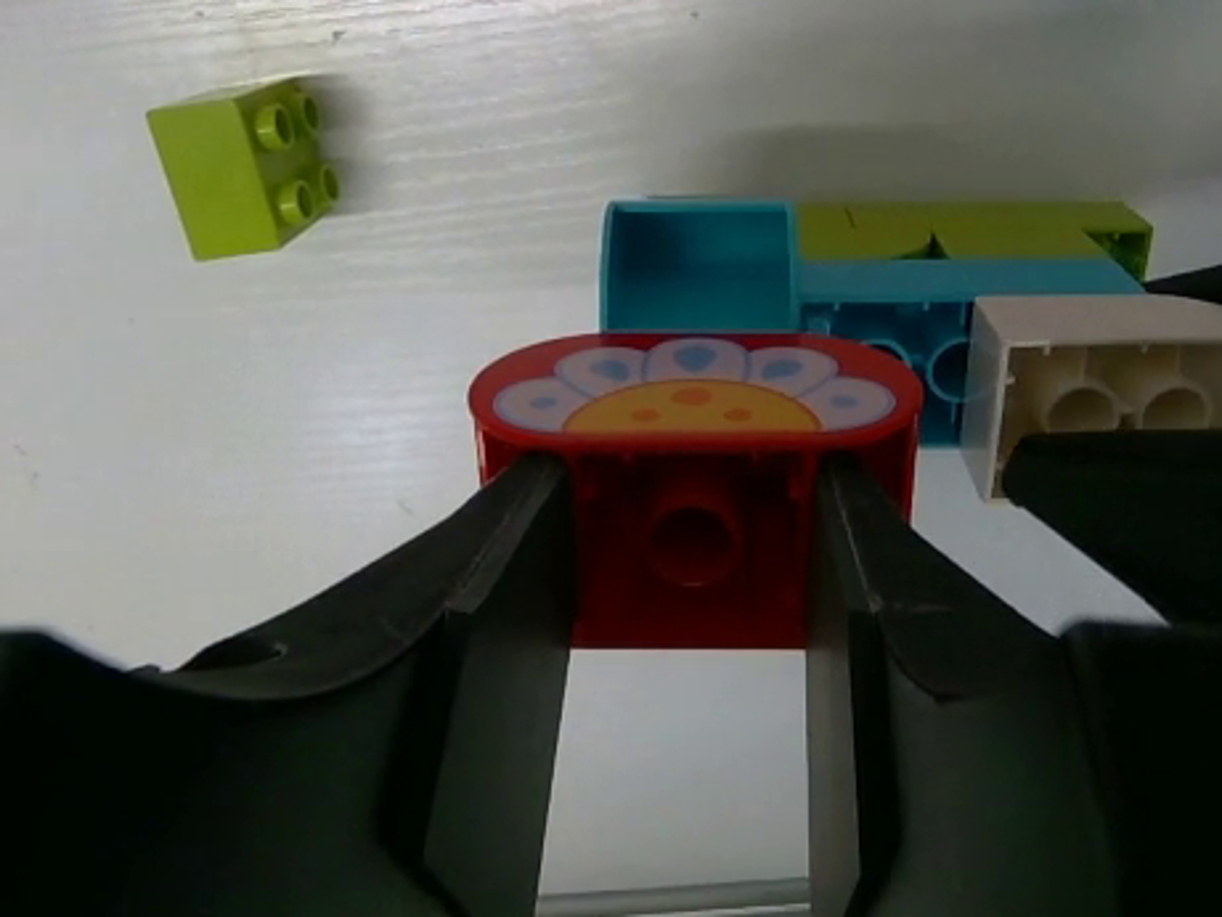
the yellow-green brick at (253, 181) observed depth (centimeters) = 20.9
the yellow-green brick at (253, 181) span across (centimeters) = 3.3
